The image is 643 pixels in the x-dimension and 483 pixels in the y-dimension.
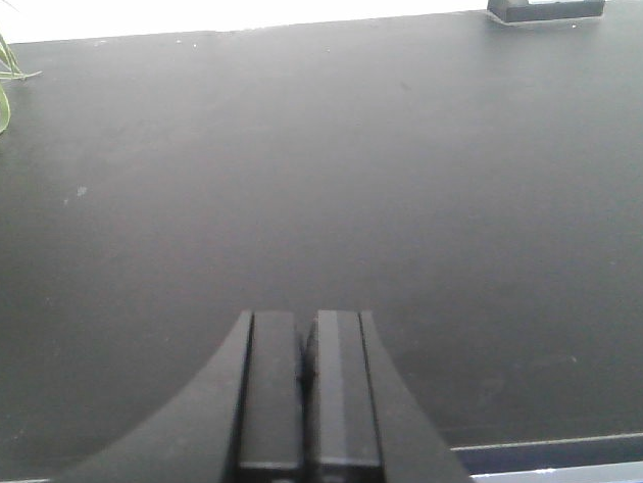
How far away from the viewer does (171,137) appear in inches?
20.21

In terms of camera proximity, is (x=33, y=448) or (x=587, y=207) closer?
(x=33, y=448)

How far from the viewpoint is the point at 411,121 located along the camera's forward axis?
51.3cm

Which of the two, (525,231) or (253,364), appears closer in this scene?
(253,364)

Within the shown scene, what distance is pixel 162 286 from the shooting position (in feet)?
1.097

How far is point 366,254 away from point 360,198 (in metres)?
0.071

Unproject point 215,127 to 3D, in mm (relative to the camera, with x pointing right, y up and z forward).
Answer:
(-112, 122, 530)

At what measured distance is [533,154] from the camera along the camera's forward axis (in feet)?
1.458

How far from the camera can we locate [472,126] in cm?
49.2

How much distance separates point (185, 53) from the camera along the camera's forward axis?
28.70 inches

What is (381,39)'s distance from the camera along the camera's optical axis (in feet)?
2.414

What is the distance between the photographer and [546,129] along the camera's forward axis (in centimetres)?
48.2

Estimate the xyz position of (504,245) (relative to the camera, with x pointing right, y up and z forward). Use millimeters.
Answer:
(126, -3, 352)

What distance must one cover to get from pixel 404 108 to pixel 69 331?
38.7 cm

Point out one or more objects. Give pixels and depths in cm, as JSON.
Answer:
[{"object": "matte black worktop", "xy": [300, 180], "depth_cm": 43.6}]

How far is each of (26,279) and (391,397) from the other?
0.339 metres

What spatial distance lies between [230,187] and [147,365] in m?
0.189

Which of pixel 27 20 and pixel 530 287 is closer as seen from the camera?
pixel 530 287
